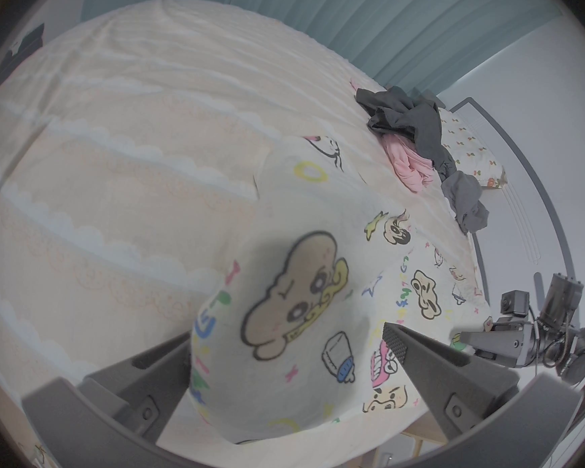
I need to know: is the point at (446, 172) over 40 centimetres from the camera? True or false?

true

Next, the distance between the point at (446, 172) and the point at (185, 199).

86 centimetres or so.

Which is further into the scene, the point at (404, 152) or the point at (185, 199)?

I'd go with the point at (404, 152).

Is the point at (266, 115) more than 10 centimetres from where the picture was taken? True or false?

true

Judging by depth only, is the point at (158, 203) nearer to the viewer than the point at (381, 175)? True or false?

true

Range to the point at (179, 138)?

12 centimetres or so.

